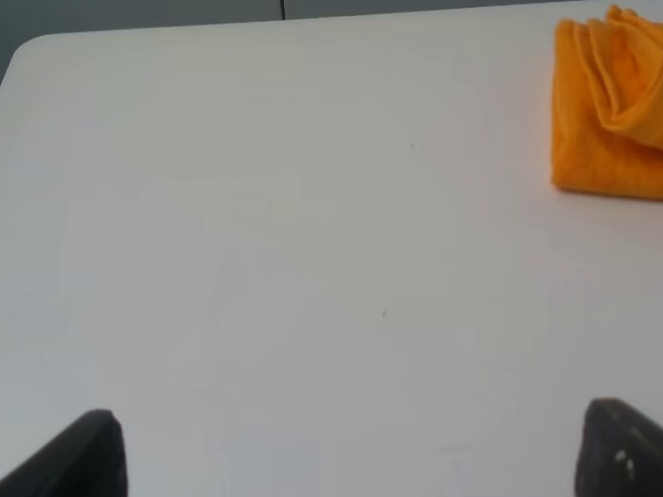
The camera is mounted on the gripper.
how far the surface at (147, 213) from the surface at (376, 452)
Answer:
23.2 centimeters
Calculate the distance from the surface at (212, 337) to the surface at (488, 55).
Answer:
35.4 centimeters
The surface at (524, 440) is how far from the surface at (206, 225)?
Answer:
24.7 centimeters
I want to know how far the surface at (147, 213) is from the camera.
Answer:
49.3 centimeters
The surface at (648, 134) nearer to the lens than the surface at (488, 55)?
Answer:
Yes
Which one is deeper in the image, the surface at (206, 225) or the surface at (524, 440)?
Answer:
The surface at (206, 225)
